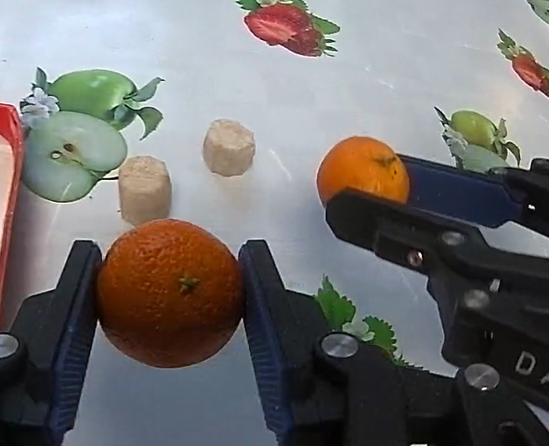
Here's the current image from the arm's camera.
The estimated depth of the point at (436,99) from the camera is 33.9cm.
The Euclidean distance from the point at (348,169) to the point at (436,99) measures 20.3cm.
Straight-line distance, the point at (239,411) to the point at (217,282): 10.7cm.
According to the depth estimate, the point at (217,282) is 11.0cm from the camera.
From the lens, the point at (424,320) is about 24.2cm away.
